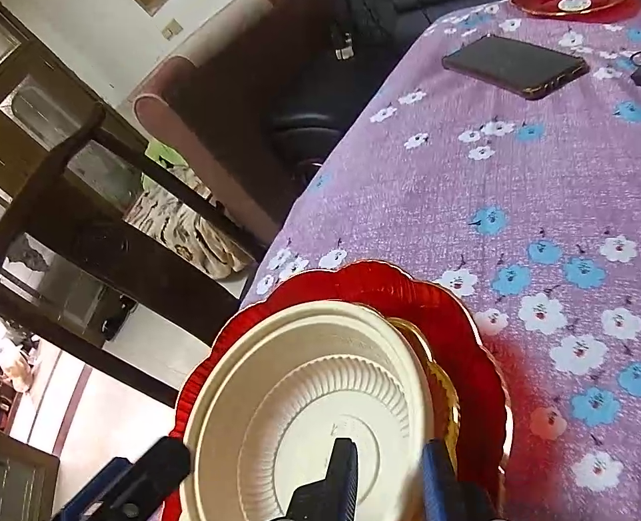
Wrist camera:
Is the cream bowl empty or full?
The cream bowl is empty.
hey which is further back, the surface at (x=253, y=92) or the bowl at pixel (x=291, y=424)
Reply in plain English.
Checking the surface at (x=253, y=92) against the bowl at pixel (x=291, y=424), the farther from the camera turns out to be the surface at (x=253, y=92).
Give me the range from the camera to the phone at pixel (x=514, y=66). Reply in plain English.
Relative to the camera, the phone at pixel (x=514, y=66) sits at a depth of 33.3 cm.
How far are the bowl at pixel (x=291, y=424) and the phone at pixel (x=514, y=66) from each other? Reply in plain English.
Between the bowl at pixel (x=291, y=424) and the phone at pixel (x=514, y=66), the distance is 36.7 cm.
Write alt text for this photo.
A gripper reaches toward a cream bowl stacked on red and gold plates on a purple floral tablecloth, with a phone nearby.
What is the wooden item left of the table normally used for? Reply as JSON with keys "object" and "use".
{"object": "chair", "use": "sitting on"}
